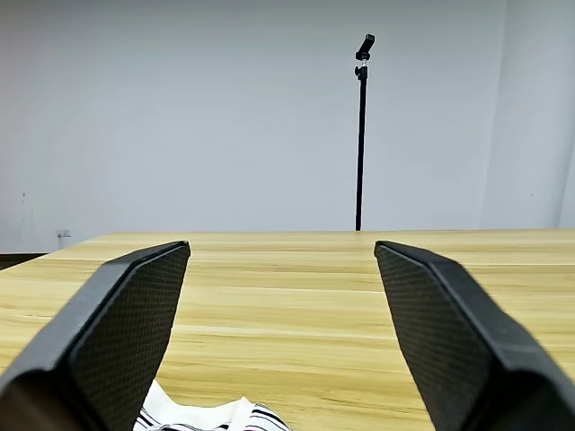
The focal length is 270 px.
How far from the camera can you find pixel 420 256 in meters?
0.078

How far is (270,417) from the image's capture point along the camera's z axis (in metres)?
0.240

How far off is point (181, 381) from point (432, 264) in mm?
327

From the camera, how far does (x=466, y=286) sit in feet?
0.209

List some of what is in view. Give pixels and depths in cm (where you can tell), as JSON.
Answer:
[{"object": "thin black stand", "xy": [361, 135], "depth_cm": 96.4}, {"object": "plain wall", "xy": [180, 107]}]

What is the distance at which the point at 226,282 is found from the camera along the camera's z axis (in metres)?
0.548

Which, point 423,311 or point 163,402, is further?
point 163,402

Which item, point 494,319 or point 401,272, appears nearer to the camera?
point 494,319

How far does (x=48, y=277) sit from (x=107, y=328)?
75.7 centimetres

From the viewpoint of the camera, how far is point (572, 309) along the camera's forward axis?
0.392 metres

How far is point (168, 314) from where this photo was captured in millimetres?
87

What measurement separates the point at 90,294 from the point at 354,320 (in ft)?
1.265

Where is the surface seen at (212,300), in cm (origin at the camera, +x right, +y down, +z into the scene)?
(-13.3, 12.3, 48.2)

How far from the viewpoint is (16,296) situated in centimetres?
52.5

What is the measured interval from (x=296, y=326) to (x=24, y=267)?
74.1 centimetres

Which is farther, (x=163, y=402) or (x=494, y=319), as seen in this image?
(x=163, y=402)

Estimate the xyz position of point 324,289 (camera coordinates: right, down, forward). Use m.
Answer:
(0.068, 0.107, 0.497)

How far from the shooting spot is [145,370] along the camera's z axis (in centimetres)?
7.4
